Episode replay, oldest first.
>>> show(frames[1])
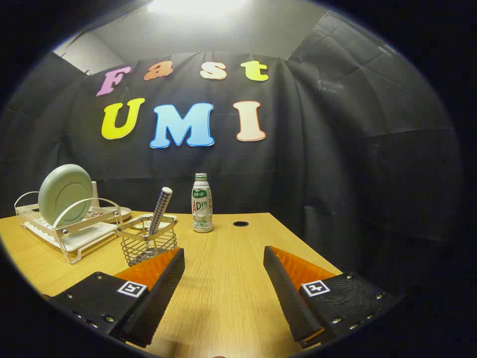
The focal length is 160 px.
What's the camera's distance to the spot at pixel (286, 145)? 885 millimeters
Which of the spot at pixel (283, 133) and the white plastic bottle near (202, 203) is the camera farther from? the spot at pixel (283, 133)
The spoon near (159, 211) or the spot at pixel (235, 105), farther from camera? the spot at pixel (235, 105)
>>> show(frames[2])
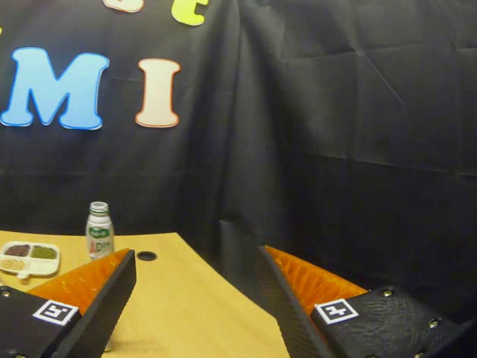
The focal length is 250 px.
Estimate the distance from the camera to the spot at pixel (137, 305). 387 millimeters
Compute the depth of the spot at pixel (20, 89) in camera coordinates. 503 millimeters
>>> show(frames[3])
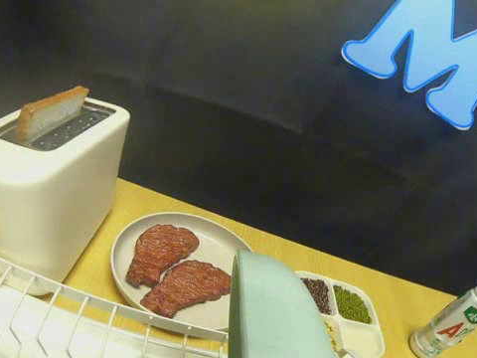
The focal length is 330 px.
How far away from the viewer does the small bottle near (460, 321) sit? 328 millimeters
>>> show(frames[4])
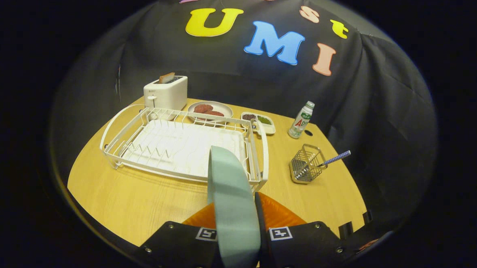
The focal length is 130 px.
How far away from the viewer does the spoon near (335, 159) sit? 275 millimeters
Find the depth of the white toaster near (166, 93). 387 millimeters
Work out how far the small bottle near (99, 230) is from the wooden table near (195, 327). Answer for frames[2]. 286 millimeters
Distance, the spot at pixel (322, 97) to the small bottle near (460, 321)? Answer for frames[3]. 481 millimeters
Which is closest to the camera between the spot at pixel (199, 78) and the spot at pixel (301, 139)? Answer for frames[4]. the spot at pixel (301, 139)
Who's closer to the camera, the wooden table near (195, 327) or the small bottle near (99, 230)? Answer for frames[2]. the wooden table
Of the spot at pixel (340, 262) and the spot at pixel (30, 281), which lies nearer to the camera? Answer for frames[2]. the spot at pixel (30, 281)
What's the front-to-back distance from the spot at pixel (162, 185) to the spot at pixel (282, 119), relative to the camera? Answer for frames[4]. 454 millimeters
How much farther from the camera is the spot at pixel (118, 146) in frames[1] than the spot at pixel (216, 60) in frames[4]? 100 millimeters
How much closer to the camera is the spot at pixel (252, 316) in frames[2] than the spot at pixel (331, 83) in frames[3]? 143 millimeters
